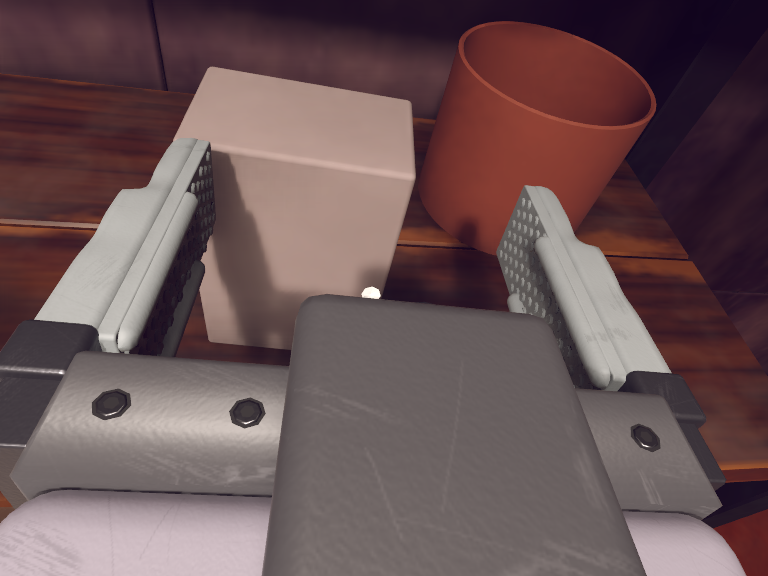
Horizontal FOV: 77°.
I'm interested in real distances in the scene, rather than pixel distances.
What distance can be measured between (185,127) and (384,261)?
0.282 feet

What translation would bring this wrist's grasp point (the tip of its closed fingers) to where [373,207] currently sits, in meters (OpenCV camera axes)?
(0.001, -0.001, 0.019)

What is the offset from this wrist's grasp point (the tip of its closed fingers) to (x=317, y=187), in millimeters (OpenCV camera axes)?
(-18, -7, 12)

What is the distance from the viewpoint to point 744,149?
1.634 feet

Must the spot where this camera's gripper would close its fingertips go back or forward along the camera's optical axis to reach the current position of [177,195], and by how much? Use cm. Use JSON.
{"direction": "back", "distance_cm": 3.8}

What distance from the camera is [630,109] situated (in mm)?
306

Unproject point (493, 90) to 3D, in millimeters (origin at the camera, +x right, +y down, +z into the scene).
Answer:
(57, -104, 255)

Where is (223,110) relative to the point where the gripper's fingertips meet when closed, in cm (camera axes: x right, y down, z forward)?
(-5.0, -3.4, 1.2)

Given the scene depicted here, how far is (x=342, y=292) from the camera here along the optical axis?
0.697 feet

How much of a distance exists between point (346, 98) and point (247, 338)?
124 mm

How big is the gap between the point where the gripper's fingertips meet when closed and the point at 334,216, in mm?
26

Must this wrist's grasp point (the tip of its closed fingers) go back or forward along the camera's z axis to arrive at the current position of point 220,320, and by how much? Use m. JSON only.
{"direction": "forward", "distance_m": 0.074}

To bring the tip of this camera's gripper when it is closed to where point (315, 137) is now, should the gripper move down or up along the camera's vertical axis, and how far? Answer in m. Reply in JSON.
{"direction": "up", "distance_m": 0.024}

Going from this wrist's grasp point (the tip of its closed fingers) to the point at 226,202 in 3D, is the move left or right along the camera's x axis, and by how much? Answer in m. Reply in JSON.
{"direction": "left", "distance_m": 0.051}

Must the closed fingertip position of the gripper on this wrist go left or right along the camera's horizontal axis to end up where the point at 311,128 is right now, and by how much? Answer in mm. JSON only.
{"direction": "left", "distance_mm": 20}

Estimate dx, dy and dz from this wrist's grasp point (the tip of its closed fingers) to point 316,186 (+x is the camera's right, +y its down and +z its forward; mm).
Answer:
(-18, -7, 12)

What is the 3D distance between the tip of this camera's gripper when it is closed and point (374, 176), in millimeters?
13

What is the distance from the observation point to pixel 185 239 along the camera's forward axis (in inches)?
4.77

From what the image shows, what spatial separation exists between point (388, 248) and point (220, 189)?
0.065m

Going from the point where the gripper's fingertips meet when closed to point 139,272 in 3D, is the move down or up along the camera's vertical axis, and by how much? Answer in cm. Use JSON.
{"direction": "down", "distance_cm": 2.5}
